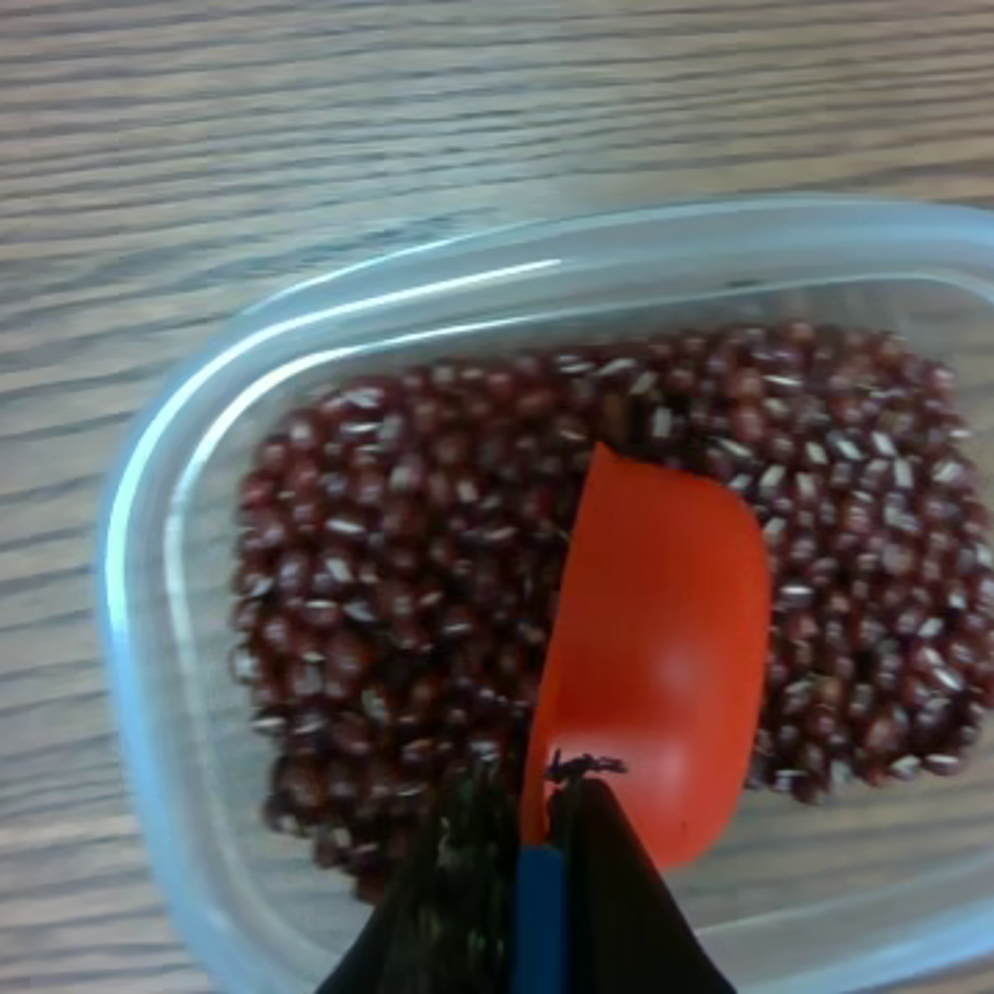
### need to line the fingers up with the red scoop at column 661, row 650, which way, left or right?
Right

